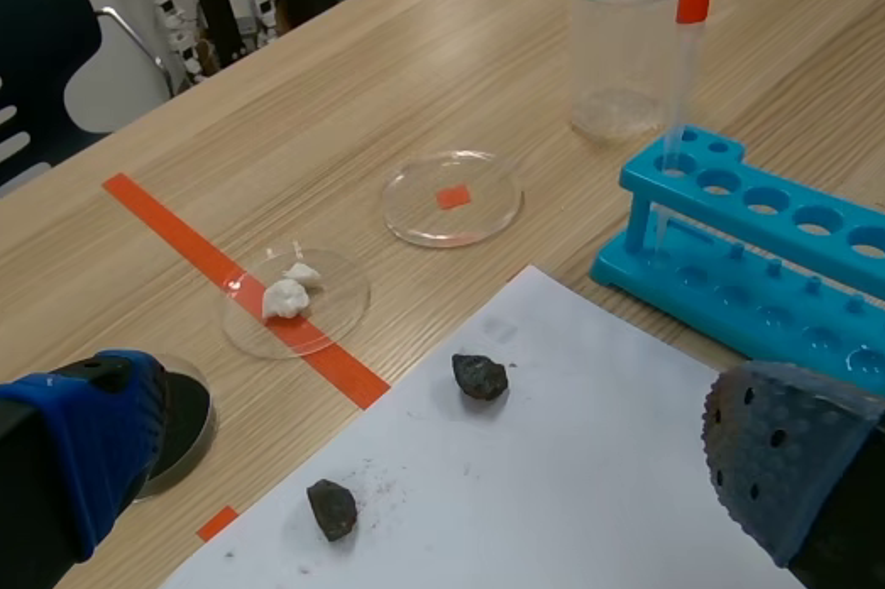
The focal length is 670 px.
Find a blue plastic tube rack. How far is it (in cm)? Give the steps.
Position in the image: (774, 312)
Endpoints: (728, 346), (805, 186)
Span in the image = sqrt((805 - 728)**2 + (346 - 186)**2) = 178 px
Actual span ~ 7.7 cm
Depth = focal length * actual span / span in the image = 670 * 7.7 / 178 = 29.0 cm
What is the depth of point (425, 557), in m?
0.288
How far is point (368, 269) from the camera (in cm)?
40.6
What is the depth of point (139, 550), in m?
0.314
